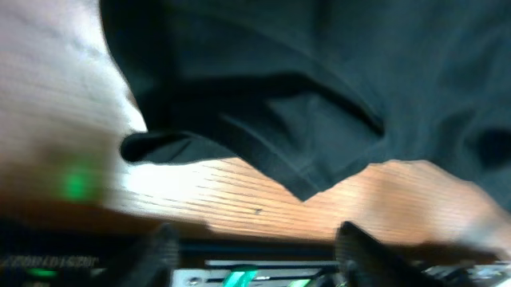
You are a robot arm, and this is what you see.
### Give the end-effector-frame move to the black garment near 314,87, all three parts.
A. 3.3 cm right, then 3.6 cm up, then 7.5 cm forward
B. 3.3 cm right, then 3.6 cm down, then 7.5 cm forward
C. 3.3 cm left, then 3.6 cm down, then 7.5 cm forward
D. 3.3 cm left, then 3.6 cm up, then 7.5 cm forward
A

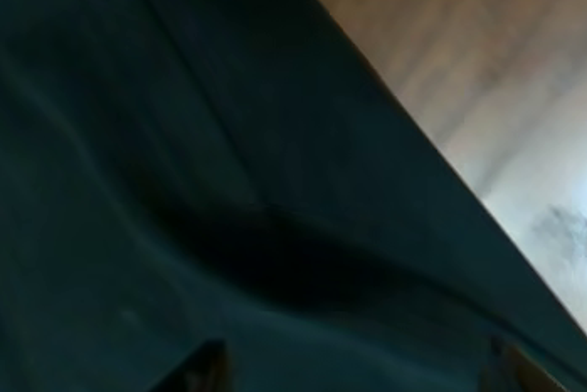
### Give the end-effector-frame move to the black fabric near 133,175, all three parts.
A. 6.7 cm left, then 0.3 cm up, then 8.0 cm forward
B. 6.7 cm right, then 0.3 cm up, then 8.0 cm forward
A

